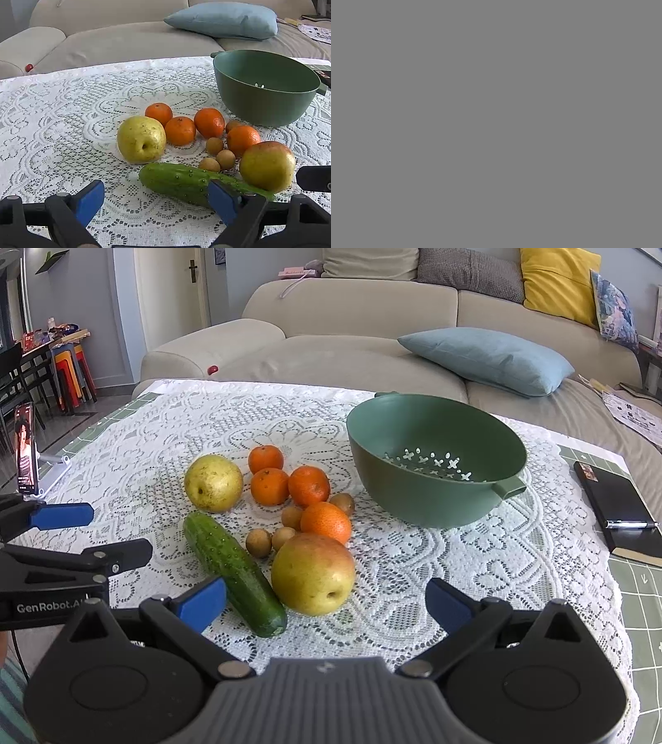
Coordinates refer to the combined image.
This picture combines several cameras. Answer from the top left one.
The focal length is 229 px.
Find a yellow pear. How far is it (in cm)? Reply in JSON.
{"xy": [141, 139], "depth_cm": 26.6}
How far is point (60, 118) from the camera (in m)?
0.41
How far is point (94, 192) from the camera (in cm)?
12.4
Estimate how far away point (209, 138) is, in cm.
30.6
